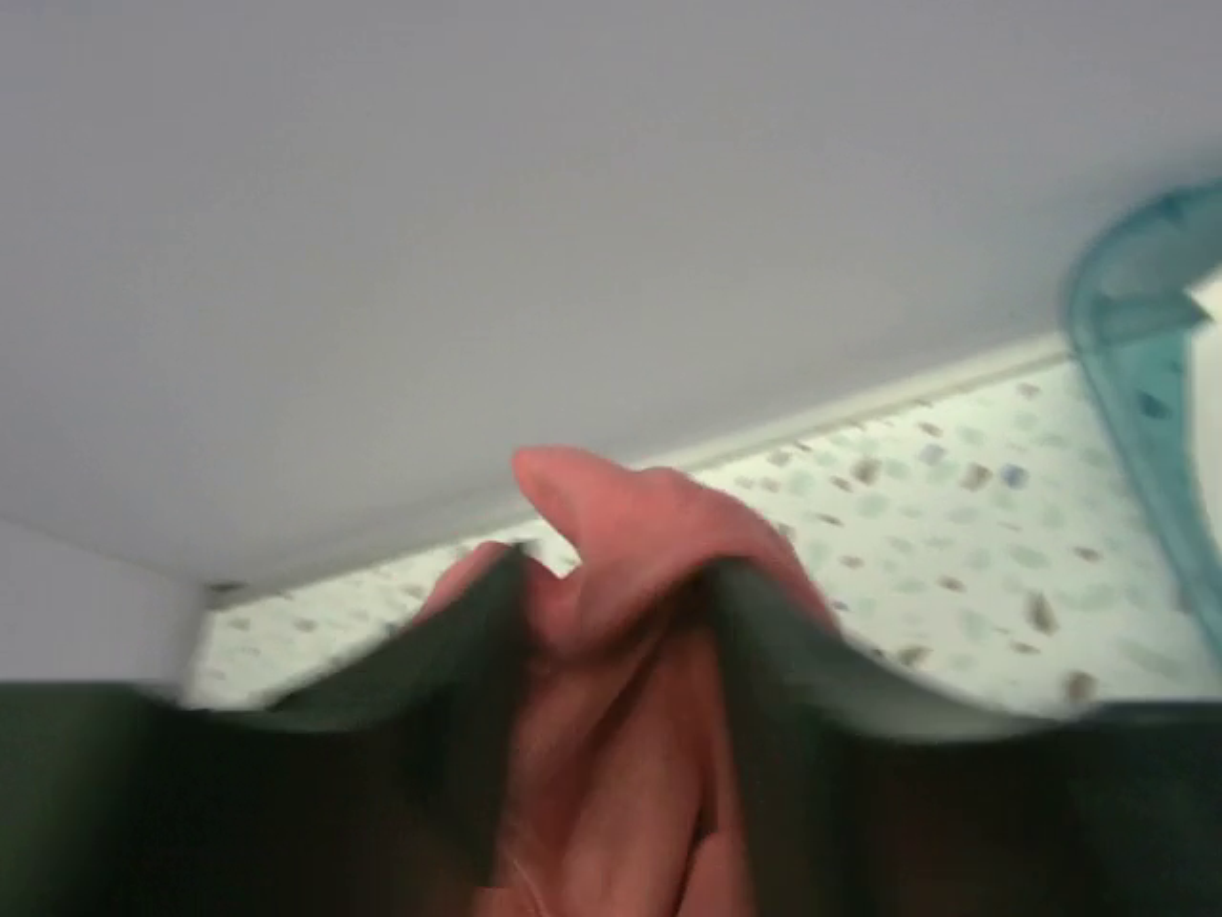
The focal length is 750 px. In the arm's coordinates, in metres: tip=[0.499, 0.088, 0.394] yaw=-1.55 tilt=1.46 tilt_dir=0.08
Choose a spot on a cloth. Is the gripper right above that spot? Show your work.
Cloth: at (621, 826)
Going straight down, the gripper lands at: (619, 560)
Error right in the image ≈ -0.005 m
Error up in the image ≈ -0.047 m
Image right, in the arm's axes = (cos(yaw), sin(yaw)) = (cos(-1.55), sin(-1.55)) = (0.021, -1.000)
Image up, in the arm's axes = (-sin(yaw), cos(yaw)) = (1.000, 0.021)
Move = error right * image right + error up * image up = -0.005 * (0.021, -1.000) + (-0.047) * (1.000, 0.021) = (-0.047, 0.004) m
New position = tip + move = (0.499, 0.088) + (-0.047, 0.004) = (0.452, 0.092) m
Length of the move = sqrt((-0.047)^2 + 0.004^2) = 0.047 m
Lined up (within 0.02 m)? 0.047 >= 0.02, so no
